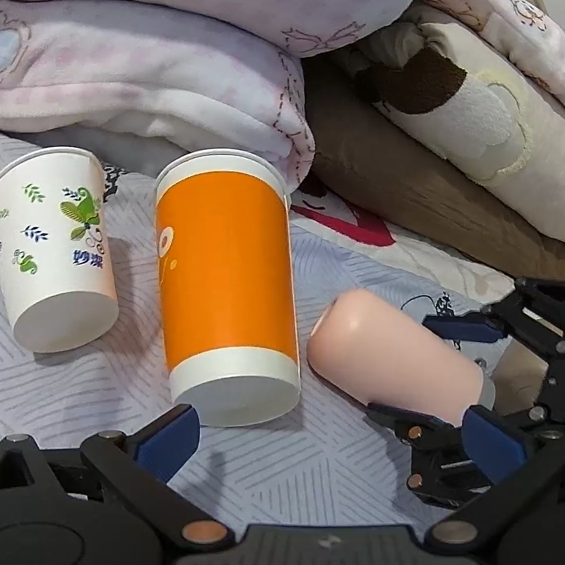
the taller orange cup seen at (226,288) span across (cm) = 6.7
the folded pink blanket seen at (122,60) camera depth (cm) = 22.1
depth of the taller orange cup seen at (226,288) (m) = 0.187
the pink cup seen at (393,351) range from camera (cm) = 24.0
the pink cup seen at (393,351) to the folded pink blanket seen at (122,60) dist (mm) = 255
